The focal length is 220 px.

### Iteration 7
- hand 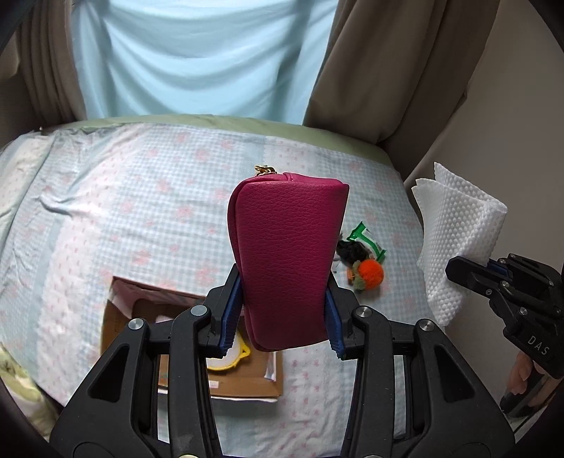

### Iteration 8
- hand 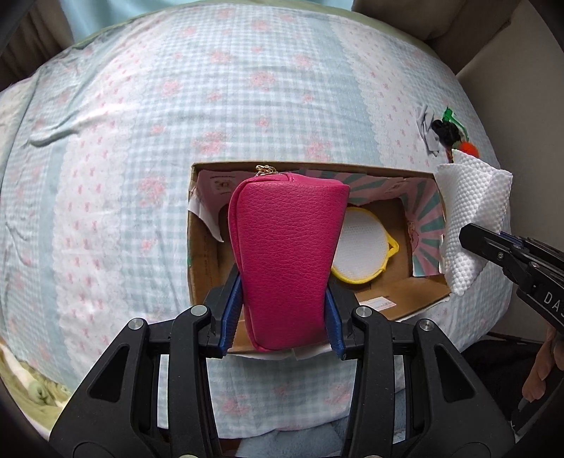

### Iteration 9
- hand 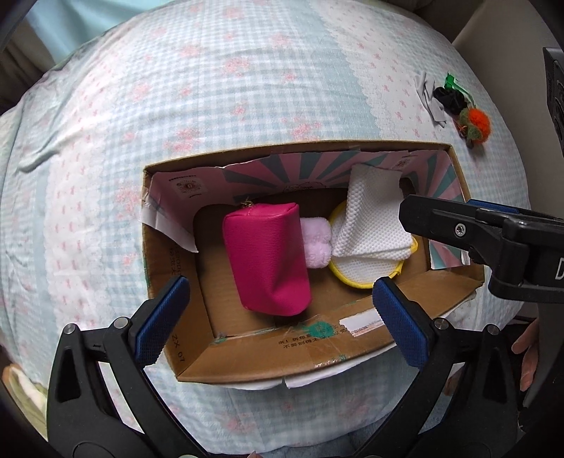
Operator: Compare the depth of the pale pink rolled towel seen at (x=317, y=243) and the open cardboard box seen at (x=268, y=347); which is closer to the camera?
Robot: open cardboard box
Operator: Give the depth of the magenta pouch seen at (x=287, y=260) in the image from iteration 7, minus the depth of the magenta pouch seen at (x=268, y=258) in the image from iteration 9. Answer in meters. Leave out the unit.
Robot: -0.08
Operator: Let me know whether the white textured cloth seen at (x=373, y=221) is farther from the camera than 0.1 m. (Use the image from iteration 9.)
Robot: yes
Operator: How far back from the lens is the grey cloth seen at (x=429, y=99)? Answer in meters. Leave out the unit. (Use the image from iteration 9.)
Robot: 0.31
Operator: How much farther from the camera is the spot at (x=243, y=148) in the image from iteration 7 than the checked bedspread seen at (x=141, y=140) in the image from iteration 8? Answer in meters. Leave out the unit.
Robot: 0.39
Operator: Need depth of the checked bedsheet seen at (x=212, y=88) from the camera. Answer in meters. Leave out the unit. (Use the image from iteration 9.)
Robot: 0.28
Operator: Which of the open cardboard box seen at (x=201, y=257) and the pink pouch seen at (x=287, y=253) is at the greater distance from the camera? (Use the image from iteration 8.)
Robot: open cardboard box
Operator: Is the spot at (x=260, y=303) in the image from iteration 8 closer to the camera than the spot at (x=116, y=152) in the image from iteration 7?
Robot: yes
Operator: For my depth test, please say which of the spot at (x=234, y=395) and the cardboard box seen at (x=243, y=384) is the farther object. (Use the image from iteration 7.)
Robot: cardboard box seen at (x=243, y=384)
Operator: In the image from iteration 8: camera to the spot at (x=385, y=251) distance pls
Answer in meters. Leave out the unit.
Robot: 0.29
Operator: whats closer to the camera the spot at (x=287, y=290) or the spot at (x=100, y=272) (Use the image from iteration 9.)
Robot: spot at (x=287, y=290)
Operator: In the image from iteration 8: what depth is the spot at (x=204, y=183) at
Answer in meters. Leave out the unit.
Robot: 0.21
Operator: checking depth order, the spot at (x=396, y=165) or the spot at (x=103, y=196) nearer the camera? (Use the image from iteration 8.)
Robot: spot at (x=103, y=196)
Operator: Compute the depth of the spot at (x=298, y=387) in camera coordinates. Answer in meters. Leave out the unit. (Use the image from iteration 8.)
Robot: 0.25
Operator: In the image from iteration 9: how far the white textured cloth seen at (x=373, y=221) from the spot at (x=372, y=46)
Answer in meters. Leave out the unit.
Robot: 0.39
